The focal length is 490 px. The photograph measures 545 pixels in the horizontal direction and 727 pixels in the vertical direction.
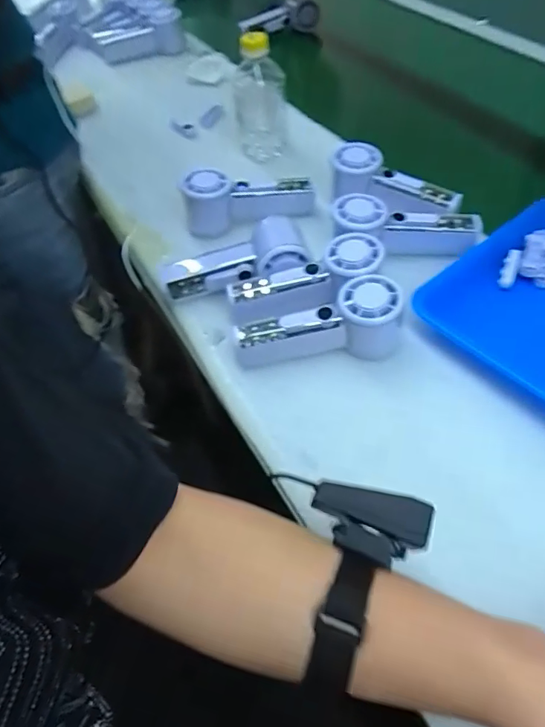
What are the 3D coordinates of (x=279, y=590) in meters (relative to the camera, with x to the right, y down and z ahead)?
(0.005, 0.136, 0.299)

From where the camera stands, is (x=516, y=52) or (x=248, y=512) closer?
(x=248, y=512)

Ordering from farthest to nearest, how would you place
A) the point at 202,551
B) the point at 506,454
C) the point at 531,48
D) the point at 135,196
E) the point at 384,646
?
the point at 531,48
the point at 135,196
the point at 506,454
the point at 202,551
the point at 384,646

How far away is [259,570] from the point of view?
30.3 cm

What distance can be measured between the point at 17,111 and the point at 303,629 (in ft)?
1.925

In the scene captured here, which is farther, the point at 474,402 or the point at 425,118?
the point at 425,118

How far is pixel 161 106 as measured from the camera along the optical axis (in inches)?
30.83

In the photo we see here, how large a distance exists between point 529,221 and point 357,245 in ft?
0.658

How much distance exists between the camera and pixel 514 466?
37.8cm

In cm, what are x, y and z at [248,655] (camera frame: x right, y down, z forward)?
(-1.4, 16.9, 29.1)

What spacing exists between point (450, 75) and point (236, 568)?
1.069 meters

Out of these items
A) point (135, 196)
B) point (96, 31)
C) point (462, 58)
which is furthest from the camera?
point (96, 31)

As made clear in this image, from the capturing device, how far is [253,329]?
1.472 feet

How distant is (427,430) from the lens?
40.8 cm

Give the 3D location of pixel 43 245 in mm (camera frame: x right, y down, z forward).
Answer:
(-283, -146, 613)

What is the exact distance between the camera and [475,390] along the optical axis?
414mm

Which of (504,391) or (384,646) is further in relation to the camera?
(504,391)

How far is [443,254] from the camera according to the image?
523 millimetres

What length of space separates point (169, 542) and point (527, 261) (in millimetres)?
430

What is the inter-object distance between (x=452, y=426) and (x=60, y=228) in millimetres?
518

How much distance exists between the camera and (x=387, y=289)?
0.427 meters

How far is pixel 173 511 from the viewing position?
309 millimetres

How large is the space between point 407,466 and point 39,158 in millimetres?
528
